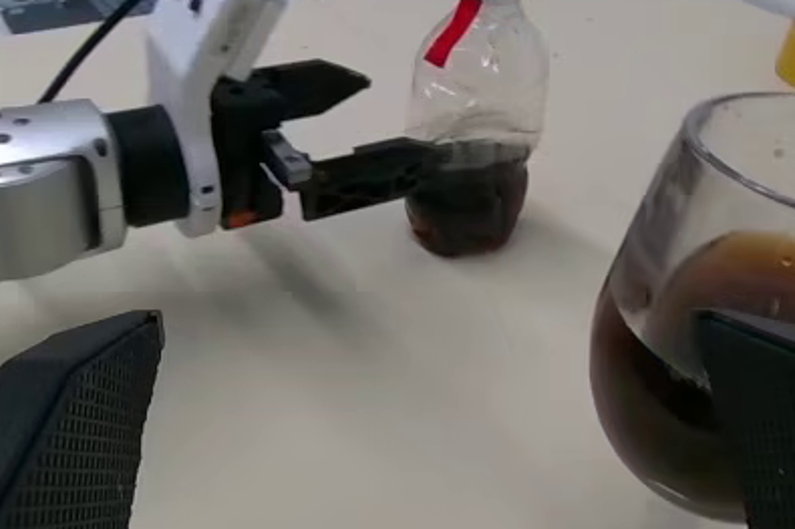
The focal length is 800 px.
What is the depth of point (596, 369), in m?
0.197
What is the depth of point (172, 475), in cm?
29.5
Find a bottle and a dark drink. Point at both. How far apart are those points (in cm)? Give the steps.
Bottle: at (480, 93), depth: about 36.6 cm
Dark drink: at (461, 210), depth: about 39.6 cm
Difference in the image plane: about 5.2 cm
Depth difference = 39.6 - 36.6 = 3.0 cm
Straight-line distance = sqrt(difference in the image plane^2 + depth difference^2) = sqrt(5.2^2 + 3.0^2) = 6.0 cm
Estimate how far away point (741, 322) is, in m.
0.095
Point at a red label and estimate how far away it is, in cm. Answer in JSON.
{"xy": [469, 3], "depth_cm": 35.2}
